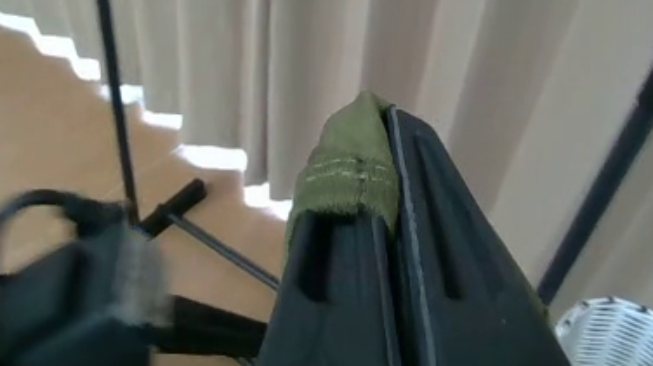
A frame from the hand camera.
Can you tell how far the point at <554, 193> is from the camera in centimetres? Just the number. 88.0
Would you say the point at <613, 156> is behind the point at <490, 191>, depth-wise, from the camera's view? Nope
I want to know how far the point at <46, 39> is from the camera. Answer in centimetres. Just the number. 136.5
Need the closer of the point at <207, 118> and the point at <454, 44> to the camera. point at <454, 44>
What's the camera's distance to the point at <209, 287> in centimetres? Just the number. 108.3
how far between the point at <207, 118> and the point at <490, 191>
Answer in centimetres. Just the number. 58.9
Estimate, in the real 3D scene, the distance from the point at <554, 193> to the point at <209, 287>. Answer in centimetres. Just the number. 63.7
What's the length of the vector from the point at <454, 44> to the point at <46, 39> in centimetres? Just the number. 103.7
